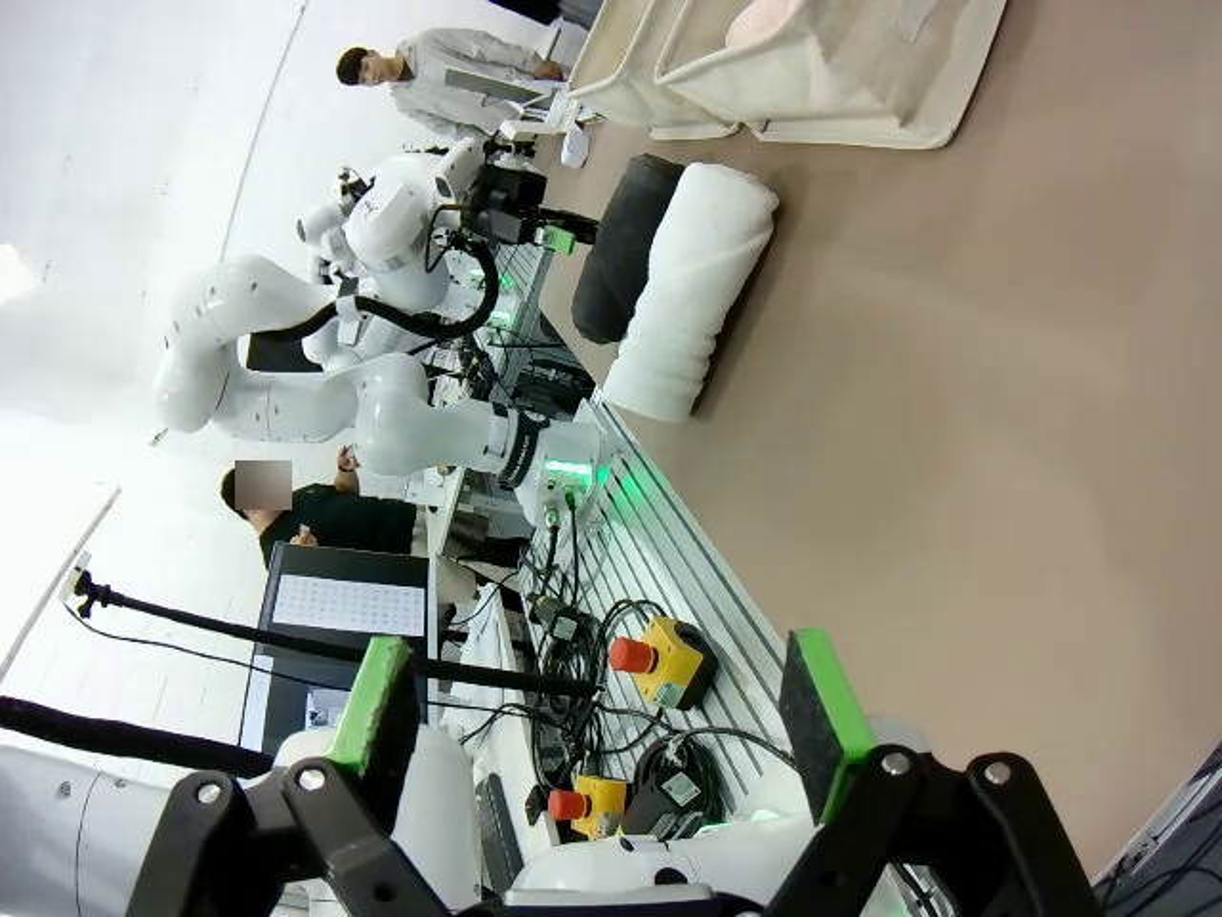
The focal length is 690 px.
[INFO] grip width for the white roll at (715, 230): 3 inches
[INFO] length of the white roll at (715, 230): 8 inches
